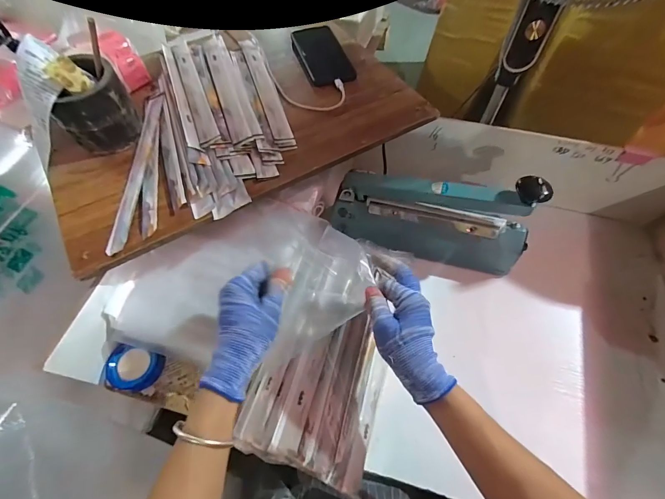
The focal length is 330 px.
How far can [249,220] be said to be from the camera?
499 millimetres

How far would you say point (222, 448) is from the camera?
0.303 metres

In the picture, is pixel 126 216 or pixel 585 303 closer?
pixel 126 216

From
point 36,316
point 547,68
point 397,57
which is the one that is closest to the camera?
point 36,316

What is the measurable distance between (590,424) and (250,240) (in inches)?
21.73

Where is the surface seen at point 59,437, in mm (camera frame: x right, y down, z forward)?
(-278, 192, 338)

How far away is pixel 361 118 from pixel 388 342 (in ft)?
1.167

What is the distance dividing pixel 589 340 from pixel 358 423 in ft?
1.223

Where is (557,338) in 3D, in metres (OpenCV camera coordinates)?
(0.336, 0.132, 0.495)

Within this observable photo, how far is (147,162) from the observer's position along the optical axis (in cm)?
45.9

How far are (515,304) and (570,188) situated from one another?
0.246 meters

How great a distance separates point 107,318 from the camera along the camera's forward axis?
0.440 m

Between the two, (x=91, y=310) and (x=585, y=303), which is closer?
(x=91, y=310)

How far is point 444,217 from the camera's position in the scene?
1.711ft

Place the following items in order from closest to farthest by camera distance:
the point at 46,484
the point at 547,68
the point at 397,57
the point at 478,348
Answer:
the point at 46,484 < the point at 478,348 < the point at 547,68 < the point at 397,57

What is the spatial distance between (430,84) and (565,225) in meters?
1.069

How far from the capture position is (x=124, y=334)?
1.462ft

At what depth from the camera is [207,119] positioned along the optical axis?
479 mm

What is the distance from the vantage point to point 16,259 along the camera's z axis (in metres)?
0.709

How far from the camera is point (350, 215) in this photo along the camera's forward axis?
1.763ft

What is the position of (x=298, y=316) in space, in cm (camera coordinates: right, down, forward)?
(-4.7, 9.4, 46.6)

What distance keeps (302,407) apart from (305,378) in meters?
0.033

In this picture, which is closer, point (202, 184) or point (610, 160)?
point (202, 184)
